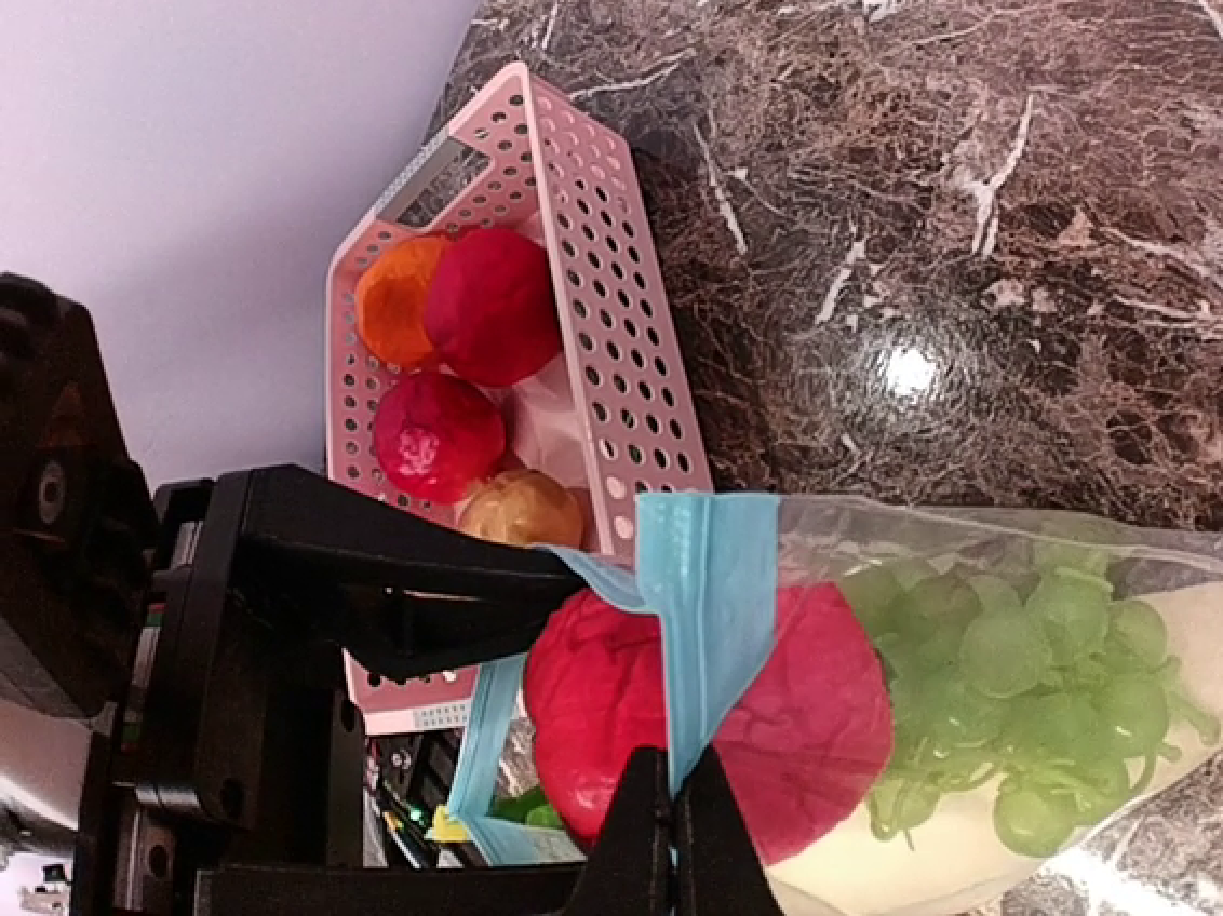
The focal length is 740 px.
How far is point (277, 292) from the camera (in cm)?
56.6
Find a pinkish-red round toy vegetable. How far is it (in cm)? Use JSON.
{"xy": [439, 430], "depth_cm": 36.9}
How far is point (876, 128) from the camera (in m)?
0.295
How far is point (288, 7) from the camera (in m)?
0.494
